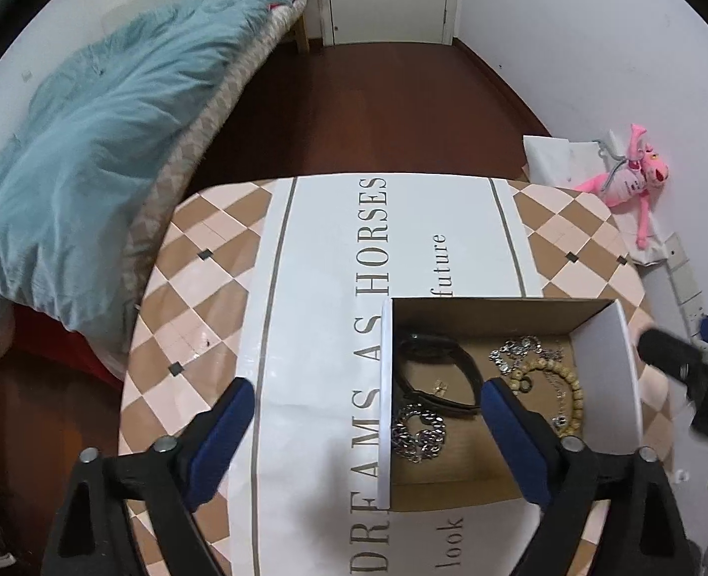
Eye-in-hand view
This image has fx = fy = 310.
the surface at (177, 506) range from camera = 4.4 centimetres
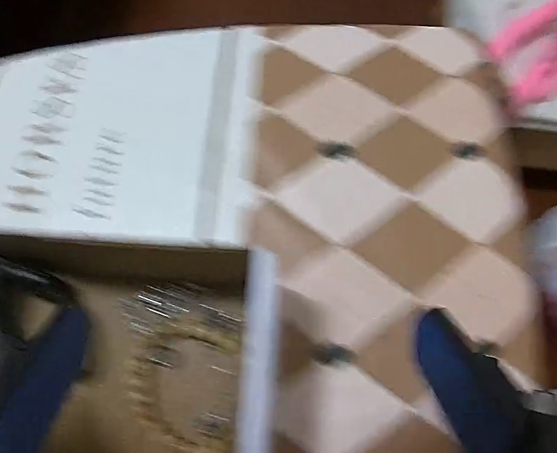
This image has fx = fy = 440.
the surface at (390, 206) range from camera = 24.2 centimetres
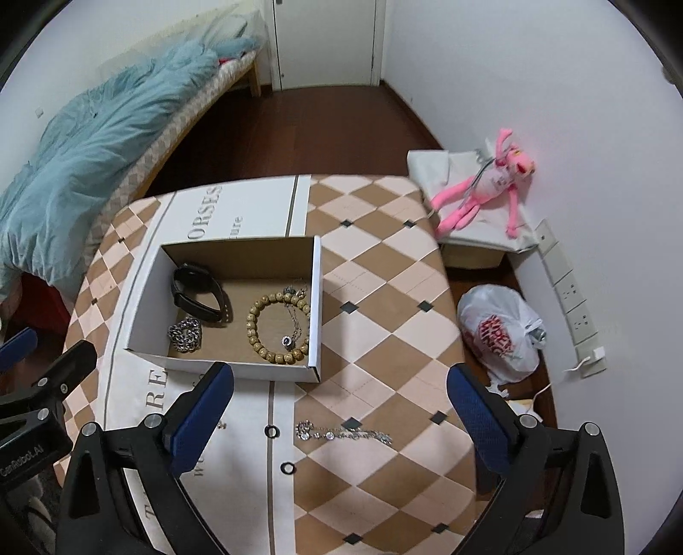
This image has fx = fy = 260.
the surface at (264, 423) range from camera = 21.6 centimetres
